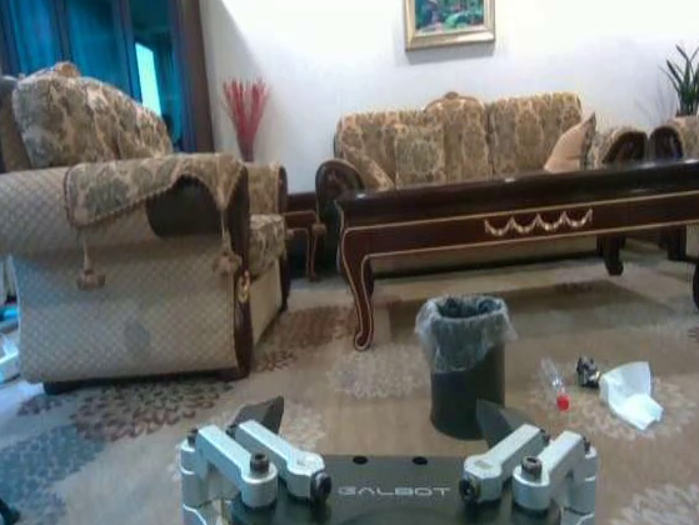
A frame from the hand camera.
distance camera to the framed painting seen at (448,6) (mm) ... 3484
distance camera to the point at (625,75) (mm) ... 3460
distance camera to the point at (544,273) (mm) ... 2553
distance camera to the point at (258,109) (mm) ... 3582
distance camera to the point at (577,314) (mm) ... 1837
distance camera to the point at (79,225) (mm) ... 1403
